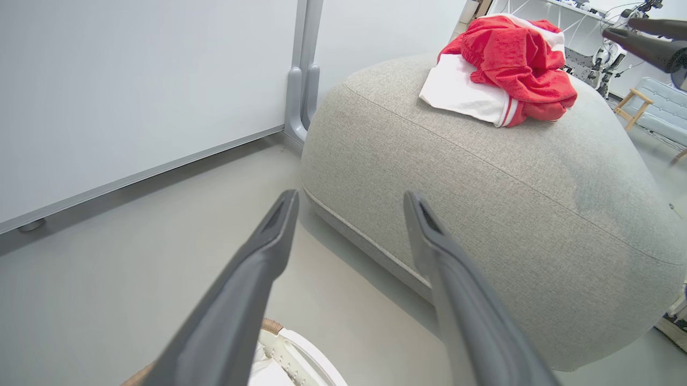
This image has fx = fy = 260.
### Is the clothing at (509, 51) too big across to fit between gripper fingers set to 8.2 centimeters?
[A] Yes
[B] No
A

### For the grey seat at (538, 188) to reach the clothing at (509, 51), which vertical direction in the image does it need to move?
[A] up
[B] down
A

